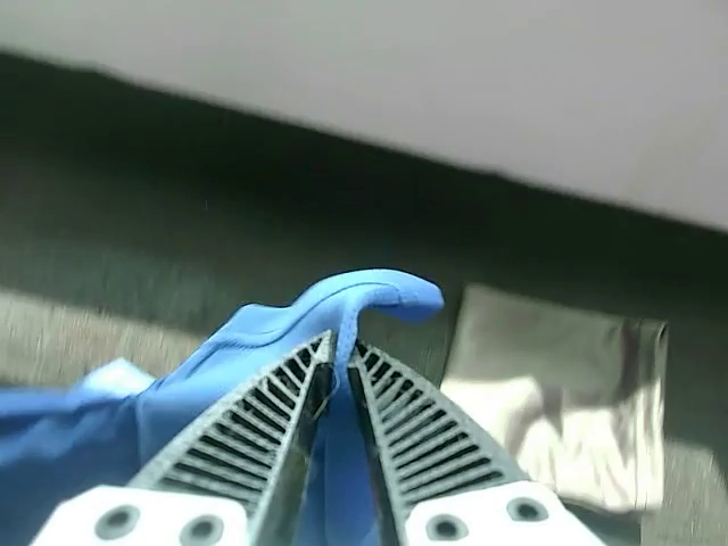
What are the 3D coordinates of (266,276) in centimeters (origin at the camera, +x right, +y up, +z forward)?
(-8.0, -0.9, 44.8)

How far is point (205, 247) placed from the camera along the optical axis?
45.7cm

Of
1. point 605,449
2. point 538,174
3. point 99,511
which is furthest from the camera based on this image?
point 538,174

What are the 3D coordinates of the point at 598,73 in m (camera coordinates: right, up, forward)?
(0.196, 0.158, 0.423)

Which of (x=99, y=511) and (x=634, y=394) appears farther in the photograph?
(x=634, y=394)

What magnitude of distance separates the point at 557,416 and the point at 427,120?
0.288m

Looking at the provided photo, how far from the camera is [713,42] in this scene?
1.266 feet

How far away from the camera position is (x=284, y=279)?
44.9 cm

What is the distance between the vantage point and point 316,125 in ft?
1.728

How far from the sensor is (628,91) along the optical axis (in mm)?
433

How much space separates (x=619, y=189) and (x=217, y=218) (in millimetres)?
399

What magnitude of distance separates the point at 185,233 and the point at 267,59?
0.174 meters

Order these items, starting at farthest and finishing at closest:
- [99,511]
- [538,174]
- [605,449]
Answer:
1. [538,174]
2. [605,449]
3. [99,511]

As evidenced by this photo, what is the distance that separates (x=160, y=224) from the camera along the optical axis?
0.465 meters

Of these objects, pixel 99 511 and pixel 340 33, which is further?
pixel 340 33

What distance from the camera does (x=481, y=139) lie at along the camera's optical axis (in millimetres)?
503

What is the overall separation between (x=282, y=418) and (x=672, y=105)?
467 mm

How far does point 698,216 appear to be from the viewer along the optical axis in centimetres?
53.9

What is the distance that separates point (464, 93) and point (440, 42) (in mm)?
56

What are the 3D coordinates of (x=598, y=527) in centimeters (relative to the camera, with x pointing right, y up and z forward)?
(17.1, -18.6, 36.8)

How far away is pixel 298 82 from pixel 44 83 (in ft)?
0.905

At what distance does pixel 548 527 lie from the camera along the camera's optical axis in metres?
0.075

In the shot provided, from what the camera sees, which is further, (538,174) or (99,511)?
(538,174)
